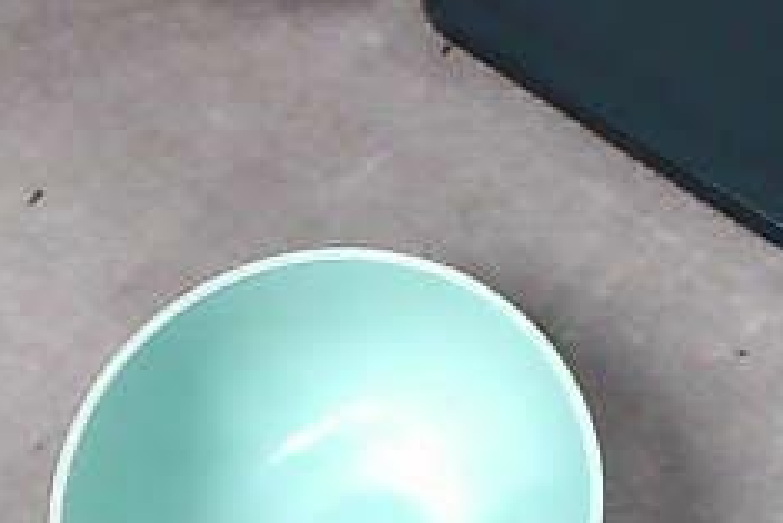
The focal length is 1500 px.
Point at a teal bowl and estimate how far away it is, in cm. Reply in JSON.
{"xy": [331, 514], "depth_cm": 37.4}
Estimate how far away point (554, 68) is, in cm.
39.5
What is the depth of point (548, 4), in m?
0.405
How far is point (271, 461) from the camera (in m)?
0.377
